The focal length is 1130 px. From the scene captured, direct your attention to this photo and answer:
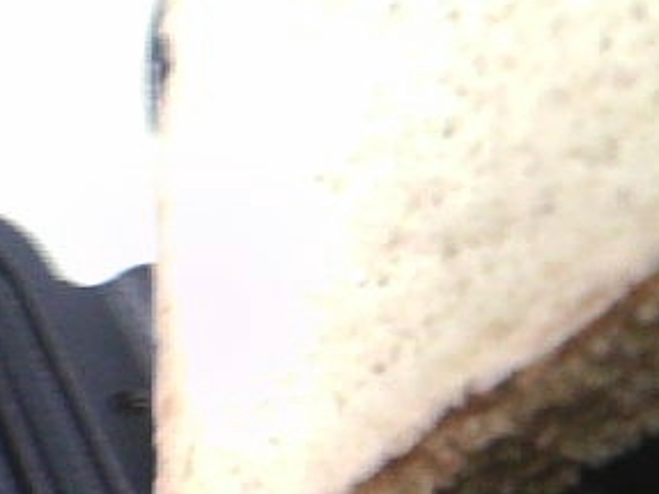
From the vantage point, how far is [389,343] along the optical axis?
9.1 centimetres

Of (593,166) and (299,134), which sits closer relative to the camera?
(593,166)

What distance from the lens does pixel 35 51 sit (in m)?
0.414

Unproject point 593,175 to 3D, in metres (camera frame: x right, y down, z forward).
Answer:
(0.019, -0.005, 0.086)

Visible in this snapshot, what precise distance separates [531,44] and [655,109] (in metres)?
0.013

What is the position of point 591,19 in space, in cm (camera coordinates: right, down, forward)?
(2.0, -1.7, 9.1)

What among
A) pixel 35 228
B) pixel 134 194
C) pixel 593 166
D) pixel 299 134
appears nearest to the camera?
pixel 593 166

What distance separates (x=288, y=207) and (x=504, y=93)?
0.022m

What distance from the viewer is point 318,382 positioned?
94mm

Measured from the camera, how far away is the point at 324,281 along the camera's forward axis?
0.321ft

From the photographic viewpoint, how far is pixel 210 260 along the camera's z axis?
107 mm

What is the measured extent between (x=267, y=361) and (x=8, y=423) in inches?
3.92

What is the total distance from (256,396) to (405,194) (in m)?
0.021

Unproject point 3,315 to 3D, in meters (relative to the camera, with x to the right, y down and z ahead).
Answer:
(-0.059, 0.012, 0.201)

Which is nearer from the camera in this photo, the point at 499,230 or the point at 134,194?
the point at 499,230

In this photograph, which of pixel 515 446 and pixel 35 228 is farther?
pixel 35 228

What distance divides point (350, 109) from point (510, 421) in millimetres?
33

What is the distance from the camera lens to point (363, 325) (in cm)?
9.3

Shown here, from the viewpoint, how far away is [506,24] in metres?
0.096

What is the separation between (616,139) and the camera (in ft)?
0.283

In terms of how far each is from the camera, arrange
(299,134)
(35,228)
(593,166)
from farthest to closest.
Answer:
(35,228) → (299,134) → (593,166)

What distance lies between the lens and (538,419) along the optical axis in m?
0.086

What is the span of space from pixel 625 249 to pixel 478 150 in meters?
0.016
